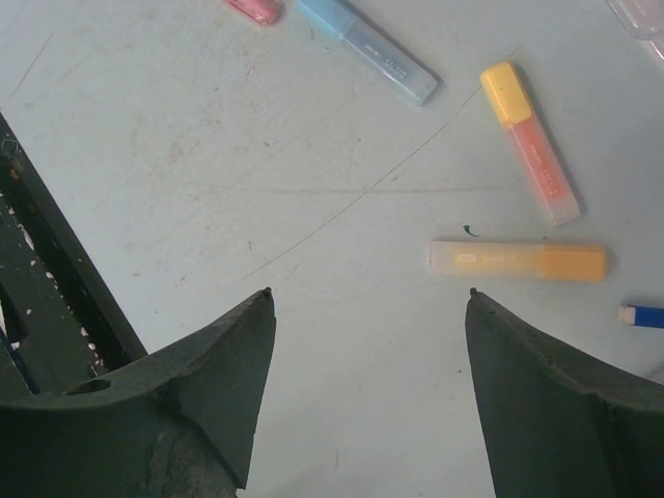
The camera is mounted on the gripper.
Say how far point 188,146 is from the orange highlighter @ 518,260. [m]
Roughly 0.258m
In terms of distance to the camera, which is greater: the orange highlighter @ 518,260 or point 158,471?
The orange highlighter @ 518,260
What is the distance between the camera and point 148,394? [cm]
Roughly 7.2cm
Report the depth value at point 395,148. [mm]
Roughly 320mm
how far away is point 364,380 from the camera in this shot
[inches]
Roughly 12.5in
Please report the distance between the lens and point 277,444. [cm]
Roughly 33.1cm
